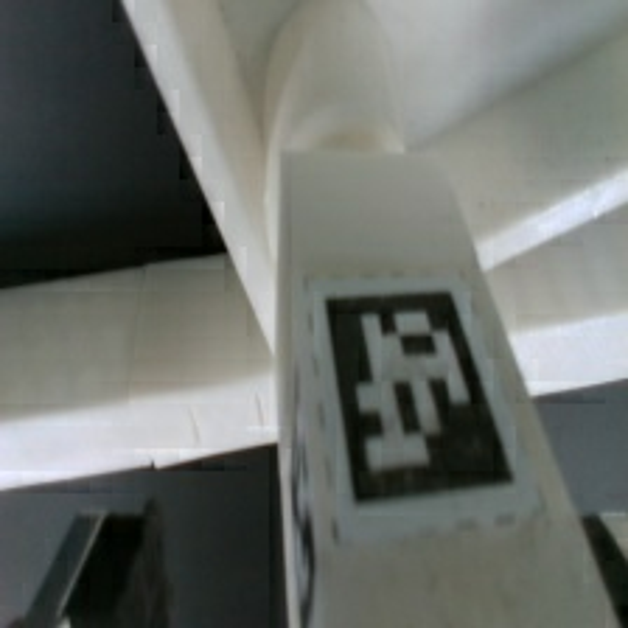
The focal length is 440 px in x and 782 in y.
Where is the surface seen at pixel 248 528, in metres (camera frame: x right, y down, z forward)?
(-0.038, 0.066, 0.237)

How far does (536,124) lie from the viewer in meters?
0.122

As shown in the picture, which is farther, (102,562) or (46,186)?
(46,186)

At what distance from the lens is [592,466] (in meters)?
0.236

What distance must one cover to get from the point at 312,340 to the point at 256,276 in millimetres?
43

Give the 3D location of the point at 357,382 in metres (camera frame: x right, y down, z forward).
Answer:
(0.006, 0.006, 0.065)

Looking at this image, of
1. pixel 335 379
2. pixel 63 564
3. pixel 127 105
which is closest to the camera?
pixel 335 379

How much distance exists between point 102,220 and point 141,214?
0.48 inches

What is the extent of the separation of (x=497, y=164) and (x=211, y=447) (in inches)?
3.83

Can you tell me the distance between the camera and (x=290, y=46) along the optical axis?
10.7 cm

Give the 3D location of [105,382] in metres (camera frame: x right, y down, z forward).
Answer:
(-0.063, 0.012, 0.132)

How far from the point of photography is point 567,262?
0.134m

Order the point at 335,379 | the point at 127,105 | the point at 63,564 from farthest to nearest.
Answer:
1. the point at 127,105
2. the point at 63,564
3. the point at 335,379

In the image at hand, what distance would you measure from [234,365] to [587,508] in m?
0.228

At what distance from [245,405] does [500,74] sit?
0.295 feet

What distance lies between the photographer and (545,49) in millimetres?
119

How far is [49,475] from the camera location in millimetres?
139

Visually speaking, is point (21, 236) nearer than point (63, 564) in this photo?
No

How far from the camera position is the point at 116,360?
0.134m

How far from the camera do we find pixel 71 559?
0.087 m

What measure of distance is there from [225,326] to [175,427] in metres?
0.023

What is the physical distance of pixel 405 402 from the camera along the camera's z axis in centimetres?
6.4

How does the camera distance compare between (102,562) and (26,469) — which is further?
(26,469)
